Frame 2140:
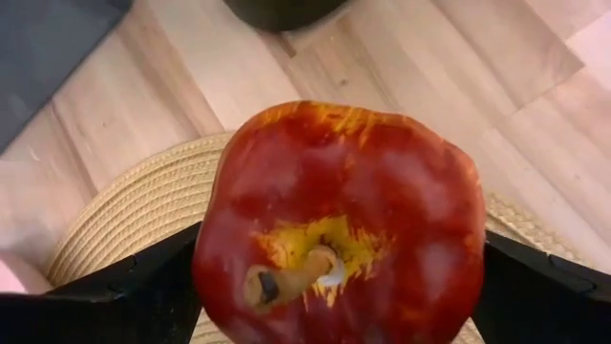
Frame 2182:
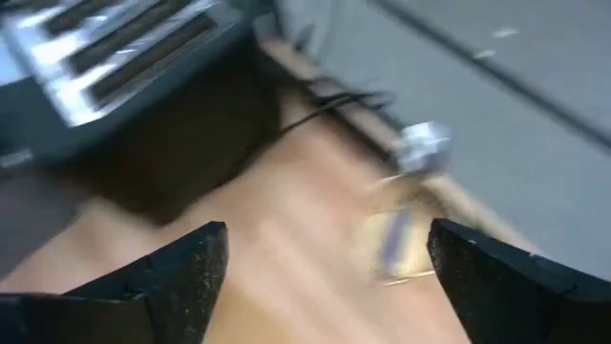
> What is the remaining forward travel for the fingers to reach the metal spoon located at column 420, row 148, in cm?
13
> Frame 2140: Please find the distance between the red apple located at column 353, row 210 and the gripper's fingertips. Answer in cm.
5
